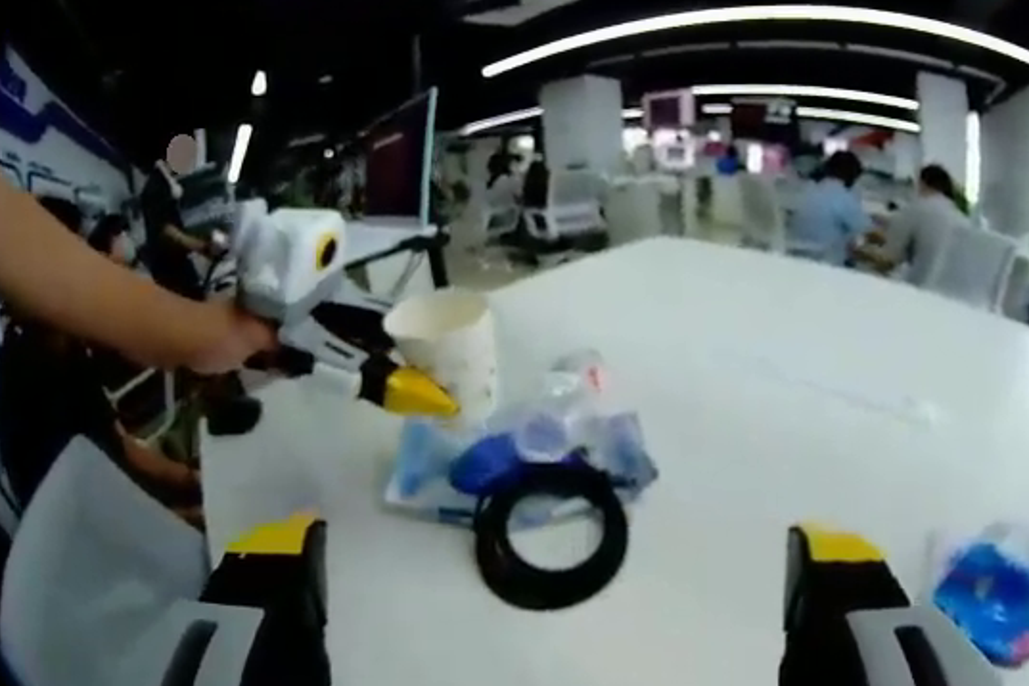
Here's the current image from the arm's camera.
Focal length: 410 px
Query: I need the width of the cup. Reply in plain English.
Result: 0.053 m or so.
Query: What is the true length of the cup, not its size in pixels? Reply in plain English.
Result: I'd say 0.092 m.
